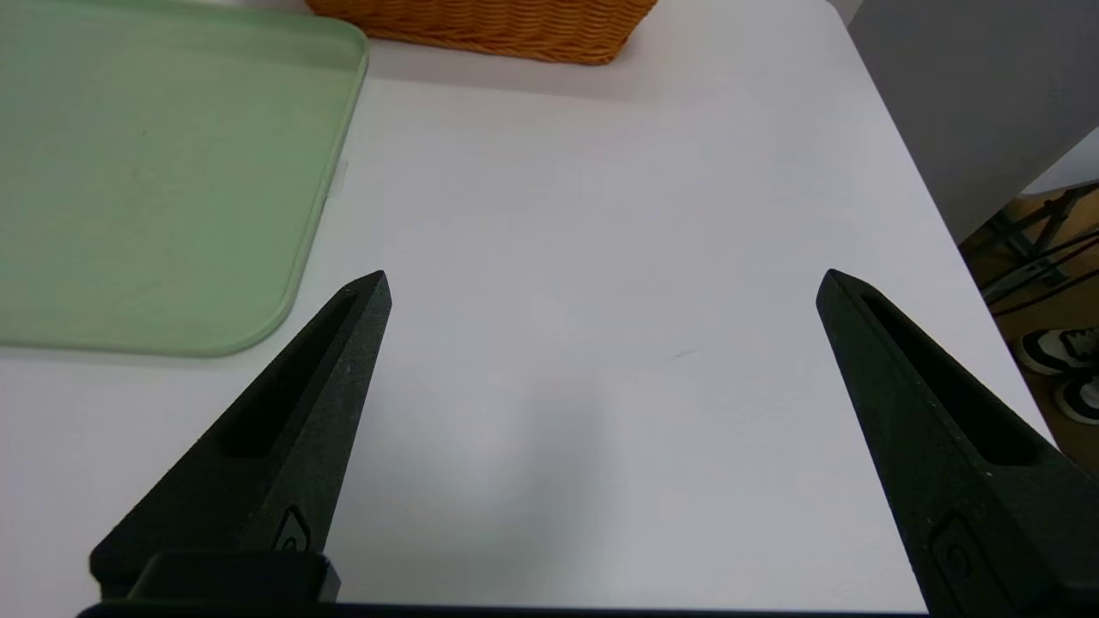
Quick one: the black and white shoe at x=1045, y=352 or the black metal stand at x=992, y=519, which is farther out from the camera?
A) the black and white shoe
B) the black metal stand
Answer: A) the black and white shoe
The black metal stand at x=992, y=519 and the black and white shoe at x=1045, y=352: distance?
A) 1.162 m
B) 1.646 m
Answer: B) 1.646 m
